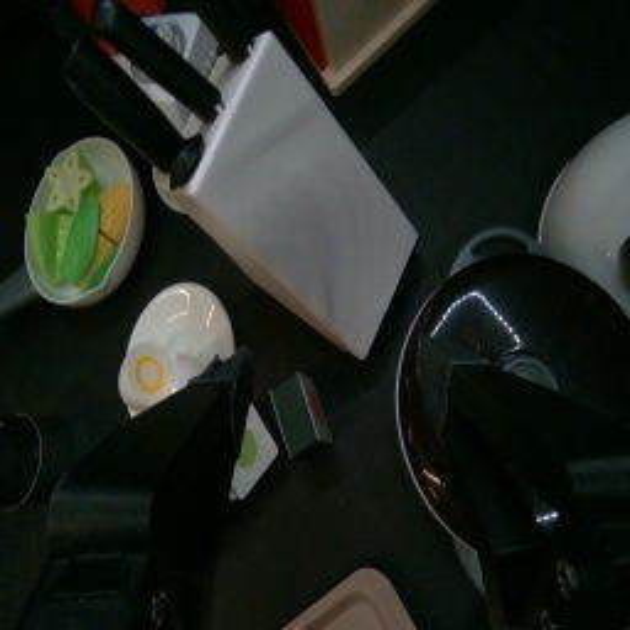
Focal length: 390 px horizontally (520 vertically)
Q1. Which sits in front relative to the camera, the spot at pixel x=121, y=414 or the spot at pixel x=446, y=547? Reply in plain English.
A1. That's the spot at pixel x=446, y=547.

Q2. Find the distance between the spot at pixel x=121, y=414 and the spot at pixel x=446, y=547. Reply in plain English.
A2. Somewhere around 32.4cm.

